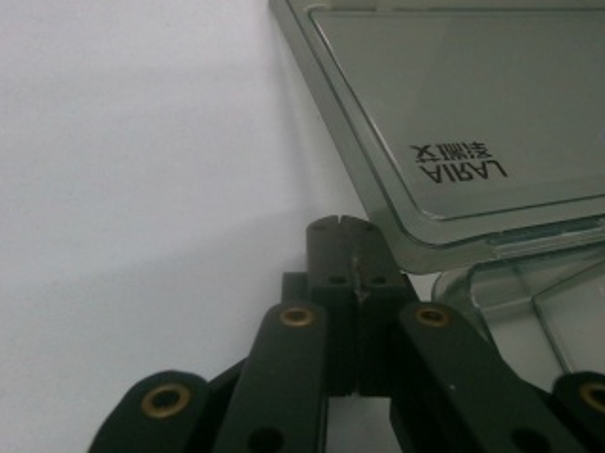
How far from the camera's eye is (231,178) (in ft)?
0.410

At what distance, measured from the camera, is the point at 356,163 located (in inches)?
4.72

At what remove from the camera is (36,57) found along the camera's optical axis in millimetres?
132

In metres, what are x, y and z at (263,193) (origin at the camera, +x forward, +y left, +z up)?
(0.125, 0.012, 0.010)

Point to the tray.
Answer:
(598, 340)

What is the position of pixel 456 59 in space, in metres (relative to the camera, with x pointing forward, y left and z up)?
(0.163, -0.061, 0.067)

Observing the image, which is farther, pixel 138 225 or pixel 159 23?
pixel 159 23

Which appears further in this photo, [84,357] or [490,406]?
[84,357]

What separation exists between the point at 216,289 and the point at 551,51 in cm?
17.5

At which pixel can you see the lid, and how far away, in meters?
(505, 104), 0.152 meters

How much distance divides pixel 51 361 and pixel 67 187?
4.7 cm

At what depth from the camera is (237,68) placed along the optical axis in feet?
0.478

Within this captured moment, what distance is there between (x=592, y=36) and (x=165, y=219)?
0.681ft

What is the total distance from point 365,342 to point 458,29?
15.4 centimetres

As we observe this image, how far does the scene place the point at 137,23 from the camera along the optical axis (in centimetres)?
14.6

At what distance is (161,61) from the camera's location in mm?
141

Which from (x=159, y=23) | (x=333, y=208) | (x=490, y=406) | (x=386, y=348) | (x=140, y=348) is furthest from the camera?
(x=159, y=23)

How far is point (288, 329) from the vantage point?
7.0cm

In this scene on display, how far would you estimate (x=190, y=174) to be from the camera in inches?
4.84
